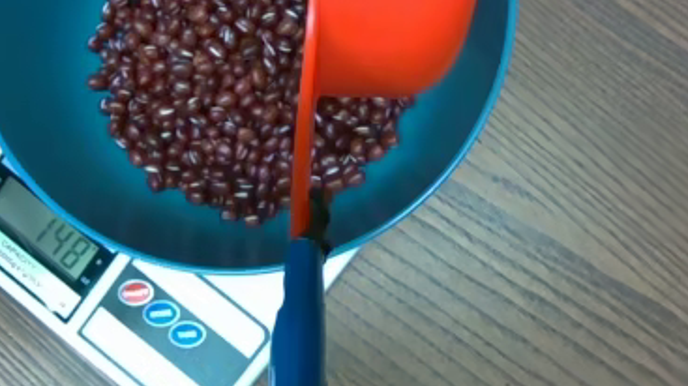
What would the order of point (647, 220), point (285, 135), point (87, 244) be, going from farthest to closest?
point (647, 220)
point (87, 244)
point (285, 135)

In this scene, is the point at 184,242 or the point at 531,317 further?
the point at 531,317

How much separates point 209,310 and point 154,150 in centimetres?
7.4

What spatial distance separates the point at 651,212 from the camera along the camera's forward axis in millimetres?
278

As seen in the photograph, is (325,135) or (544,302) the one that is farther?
(544,302)

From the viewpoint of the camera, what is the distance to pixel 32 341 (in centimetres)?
27.0

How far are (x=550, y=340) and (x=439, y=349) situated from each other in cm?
4.9

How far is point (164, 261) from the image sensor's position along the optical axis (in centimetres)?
17.1

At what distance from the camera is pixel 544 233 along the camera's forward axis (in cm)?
27.7

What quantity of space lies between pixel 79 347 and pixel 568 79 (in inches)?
9.78

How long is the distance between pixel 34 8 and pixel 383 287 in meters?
0.18

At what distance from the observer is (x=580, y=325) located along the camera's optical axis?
274mm

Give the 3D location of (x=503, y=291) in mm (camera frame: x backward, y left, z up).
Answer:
(-275, -71, -44)

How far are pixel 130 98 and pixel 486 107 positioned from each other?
0.424 ft

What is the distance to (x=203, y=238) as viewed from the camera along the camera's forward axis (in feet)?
0.65

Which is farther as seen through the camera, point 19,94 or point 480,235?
point 480,235

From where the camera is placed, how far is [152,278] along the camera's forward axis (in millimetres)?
254

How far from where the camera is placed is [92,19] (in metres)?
0.23

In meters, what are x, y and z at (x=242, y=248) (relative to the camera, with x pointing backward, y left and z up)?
(-0.199, 0.033, -0.018)

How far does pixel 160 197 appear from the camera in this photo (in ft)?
0.69

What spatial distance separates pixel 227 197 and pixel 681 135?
20.5 centimetres

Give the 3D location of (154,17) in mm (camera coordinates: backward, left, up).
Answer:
(-229, 72, 66)

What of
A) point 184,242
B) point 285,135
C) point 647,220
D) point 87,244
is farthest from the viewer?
point 647,220
